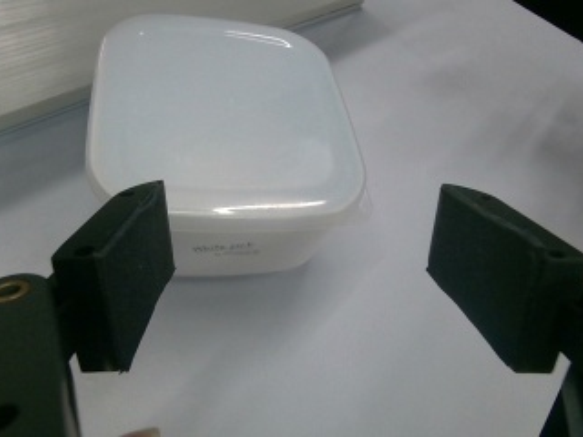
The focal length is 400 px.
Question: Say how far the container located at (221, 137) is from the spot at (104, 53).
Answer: 0.067 m.

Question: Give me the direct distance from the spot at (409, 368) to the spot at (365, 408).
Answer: 0.032 m.

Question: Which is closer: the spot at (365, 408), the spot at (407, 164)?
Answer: The spot at (365, 408).

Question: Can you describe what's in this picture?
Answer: A white lidded container with small printed text sits on a pale surface, with two dark gripper jaws in the foreground.

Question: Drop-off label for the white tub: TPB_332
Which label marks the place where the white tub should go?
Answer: The white tub should go to TPB_332.

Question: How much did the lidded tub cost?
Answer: Can't tell from the photo.

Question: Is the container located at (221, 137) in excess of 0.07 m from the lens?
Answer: Yep.

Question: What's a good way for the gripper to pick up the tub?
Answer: Grip it gently by opposite sides of its body, below the lid, so the lid doesn't pop off.

